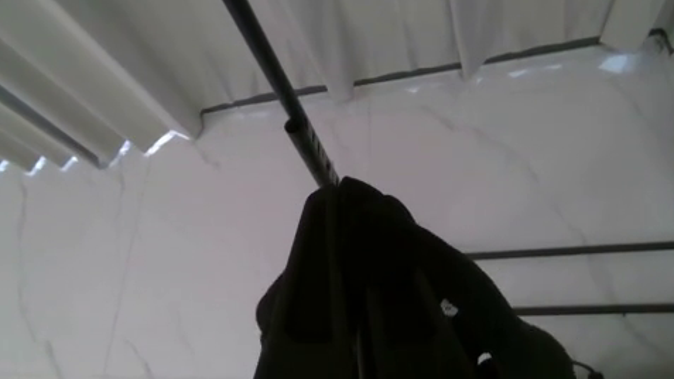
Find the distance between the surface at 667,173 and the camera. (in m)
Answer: 1.190 m
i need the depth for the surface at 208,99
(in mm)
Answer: 1609 mm
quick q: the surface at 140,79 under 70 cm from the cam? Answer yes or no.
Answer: No
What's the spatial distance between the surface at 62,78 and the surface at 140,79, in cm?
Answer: 22.0 cm
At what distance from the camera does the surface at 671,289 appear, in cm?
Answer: 106.4 cm
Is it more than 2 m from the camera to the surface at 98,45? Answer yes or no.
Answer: No
